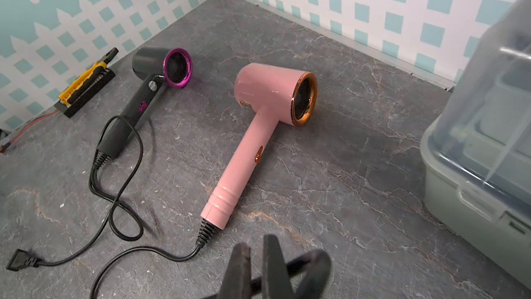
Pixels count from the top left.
side shift to align with the pink hair dryer at <266, 113> = 21 mm right
the pink hair dryer at <266, 113> depth along approach from fingertips = 280 mm
